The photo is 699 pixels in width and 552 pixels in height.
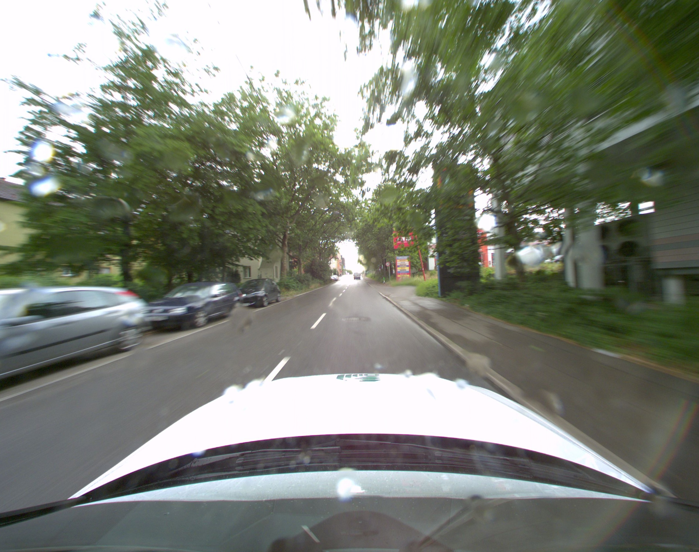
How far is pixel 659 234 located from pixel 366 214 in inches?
496

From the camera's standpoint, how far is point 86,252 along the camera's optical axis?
13431mm

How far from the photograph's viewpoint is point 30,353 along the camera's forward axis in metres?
4.02

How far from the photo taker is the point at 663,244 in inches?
436

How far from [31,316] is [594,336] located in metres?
9.43

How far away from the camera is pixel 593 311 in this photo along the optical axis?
5.15 meters

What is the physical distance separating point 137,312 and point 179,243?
1335 cm

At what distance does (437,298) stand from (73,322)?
13.8 m

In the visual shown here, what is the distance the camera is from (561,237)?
19.3 m

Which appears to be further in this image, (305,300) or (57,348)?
(305,300)

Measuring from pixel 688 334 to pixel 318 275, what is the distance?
3648 cm

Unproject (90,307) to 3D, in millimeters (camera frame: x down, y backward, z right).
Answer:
(689, -5533, -5585)

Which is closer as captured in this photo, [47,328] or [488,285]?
[47,328]

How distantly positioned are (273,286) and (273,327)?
8188mm

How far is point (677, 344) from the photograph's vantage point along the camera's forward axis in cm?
375

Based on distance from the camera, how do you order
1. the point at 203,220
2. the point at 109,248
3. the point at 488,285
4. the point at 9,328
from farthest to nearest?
the point at 203,220 → the point at 109,248 → the point at 488,285 → the point at 9,328

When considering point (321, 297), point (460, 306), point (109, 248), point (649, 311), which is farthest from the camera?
point (321, 297)

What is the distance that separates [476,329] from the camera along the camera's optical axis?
21.4 ft

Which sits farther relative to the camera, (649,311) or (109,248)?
(109,248)

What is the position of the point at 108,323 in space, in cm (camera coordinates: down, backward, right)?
(98, -524, -492)

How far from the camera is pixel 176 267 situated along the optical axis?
16.8 meters

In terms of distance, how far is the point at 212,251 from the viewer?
74.5 ft

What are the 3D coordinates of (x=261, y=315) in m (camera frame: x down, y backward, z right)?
(1.62, -10.48, -3.74)
